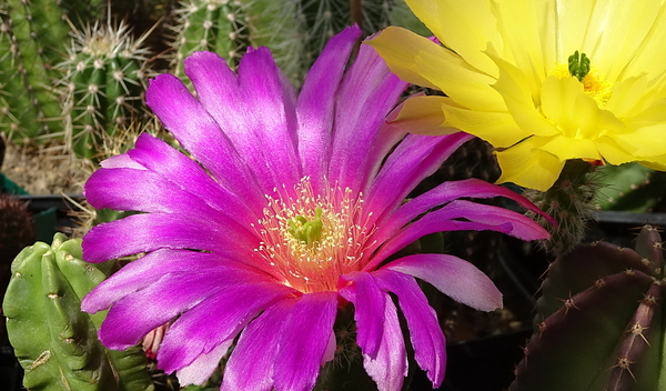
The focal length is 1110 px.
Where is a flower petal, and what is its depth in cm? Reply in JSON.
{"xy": [165, 238], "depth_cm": 23.6}
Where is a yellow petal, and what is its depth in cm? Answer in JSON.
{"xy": [435, 69], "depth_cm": 22.8}
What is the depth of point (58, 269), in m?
0.252
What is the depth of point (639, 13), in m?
0.246
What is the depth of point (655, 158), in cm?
21.7
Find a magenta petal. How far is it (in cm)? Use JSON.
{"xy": [165, 267], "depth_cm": 23.1}
